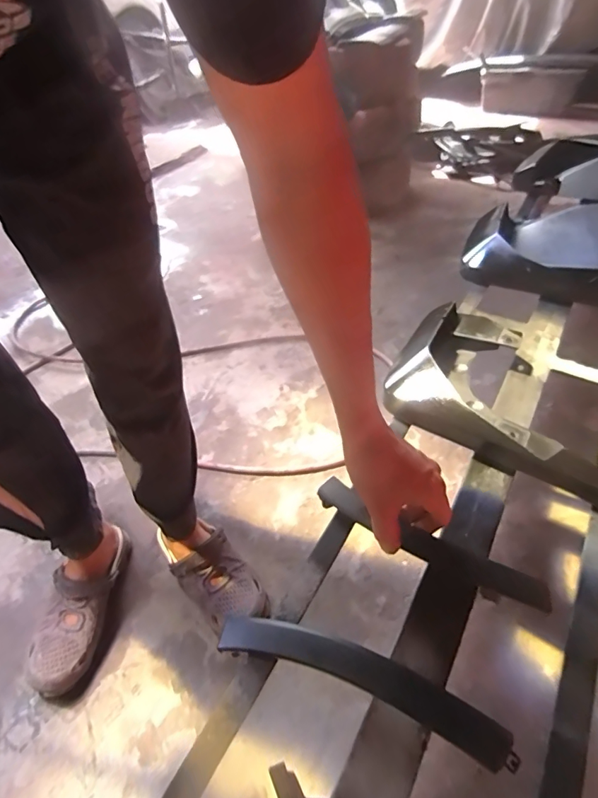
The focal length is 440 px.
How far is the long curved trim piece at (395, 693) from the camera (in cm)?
36.7
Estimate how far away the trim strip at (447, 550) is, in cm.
45.6
